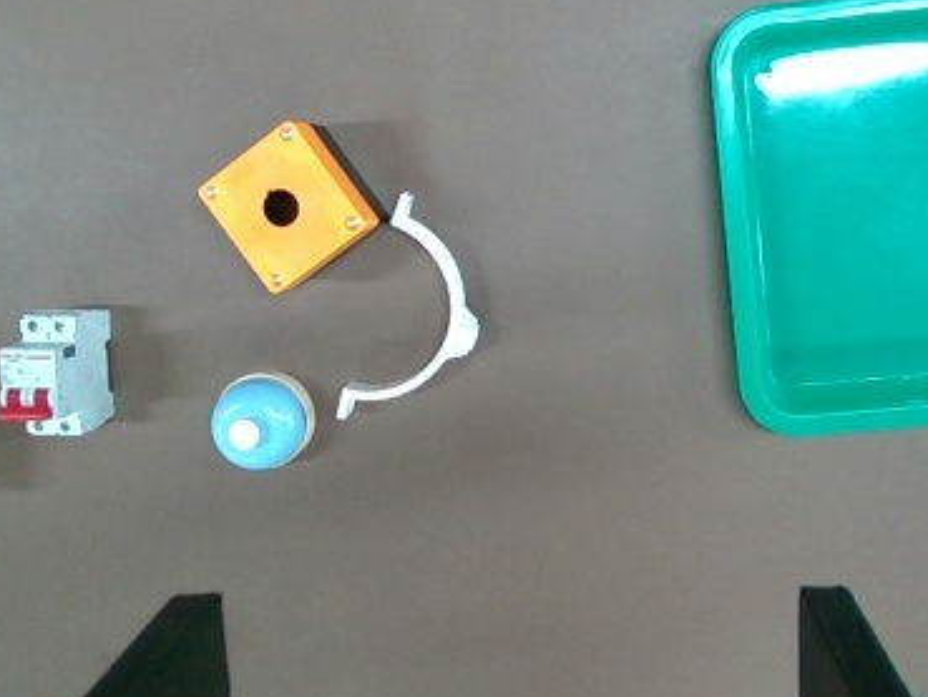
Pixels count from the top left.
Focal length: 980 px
[request] Tell me the distance between the breaker near x=54, y=373 and the curved white strip near x=461, y=335. Give it in cm.
[reply] 25cm.
[request] is the breaker near x=54, y=373 over 9cm wide
Yes or no?
[reply] No.
[request] How far away does the breaker near x=54, y=373 sit from the point where this was shot, in cm?
[reply] 59cm.
